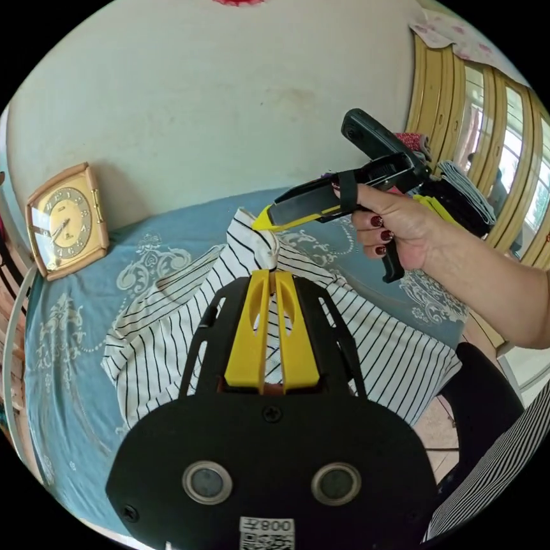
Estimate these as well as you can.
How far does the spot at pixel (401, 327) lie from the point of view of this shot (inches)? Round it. 21 in
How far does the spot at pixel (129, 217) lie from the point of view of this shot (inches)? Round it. 35 in
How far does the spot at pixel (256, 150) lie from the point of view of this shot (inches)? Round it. 42 in
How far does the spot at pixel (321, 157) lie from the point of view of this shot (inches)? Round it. 54 in
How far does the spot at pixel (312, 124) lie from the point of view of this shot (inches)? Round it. 43 in
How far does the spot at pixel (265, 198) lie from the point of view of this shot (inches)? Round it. 46 in
